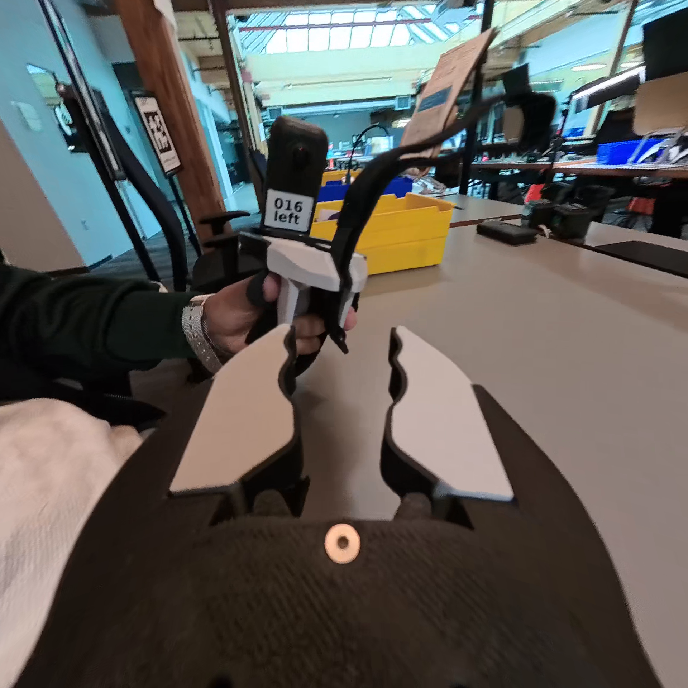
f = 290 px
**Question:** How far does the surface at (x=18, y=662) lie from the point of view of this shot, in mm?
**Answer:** It's about 125 millimetres away.

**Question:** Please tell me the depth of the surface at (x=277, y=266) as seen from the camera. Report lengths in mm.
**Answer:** Estimated at 164 millimetres.

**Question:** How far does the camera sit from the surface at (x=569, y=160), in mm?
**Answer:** About 2073 millimetres.

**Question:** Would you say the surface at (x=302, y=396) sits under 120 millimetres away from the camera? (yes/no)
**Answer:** no

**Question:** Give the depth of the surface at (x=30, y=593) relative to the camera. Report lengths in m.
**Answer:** Depth: 0.139 metres.

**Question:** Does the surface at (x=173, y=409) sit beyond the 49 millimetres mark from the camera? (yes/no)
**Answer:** yes

